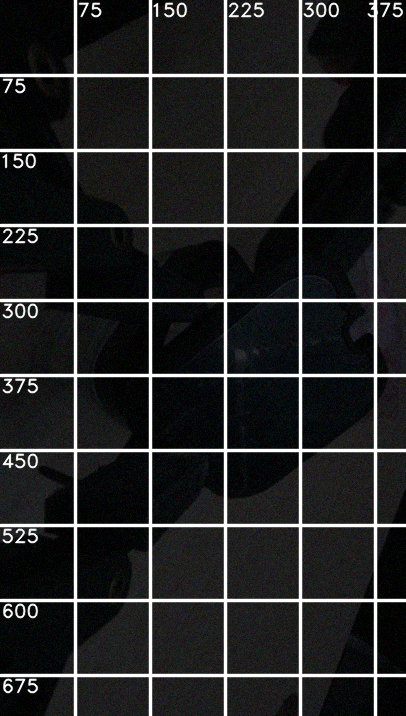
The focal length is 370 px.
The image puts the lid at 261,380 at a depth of 11.7cm.
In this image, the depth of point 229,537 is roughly 27.7cm.
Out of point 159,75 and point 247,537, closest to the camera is point 159,75.
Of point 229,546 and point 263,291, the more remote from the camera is point 229,546.
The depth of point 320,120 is 30.5cm.
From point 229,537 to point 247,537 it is 2.3cm.
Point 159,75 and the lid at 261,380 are 18.9cm apart.
